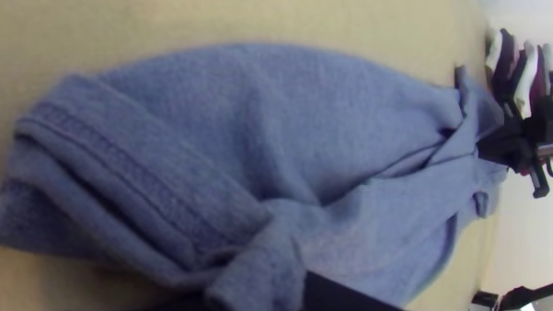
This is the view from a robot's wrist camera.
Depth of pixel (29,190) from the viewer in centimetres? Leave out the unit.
7.2

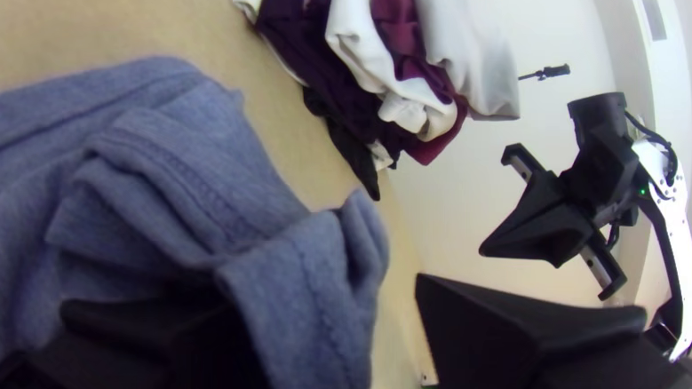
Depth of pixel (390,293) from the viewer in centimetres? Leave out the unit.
34.4

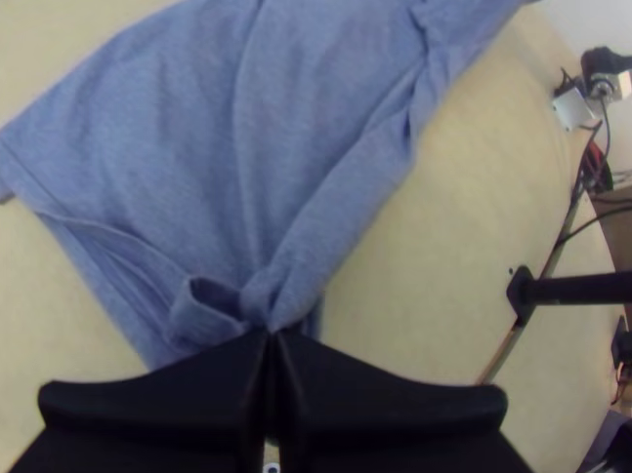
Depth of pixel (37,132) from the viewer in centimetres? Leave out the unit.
20.2

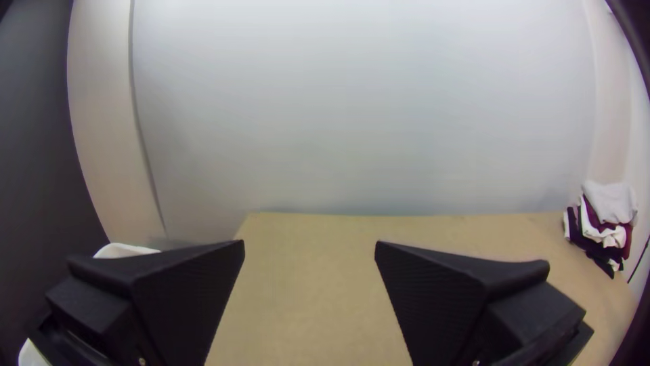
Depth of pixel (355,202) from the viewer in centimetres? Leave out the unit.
64.0

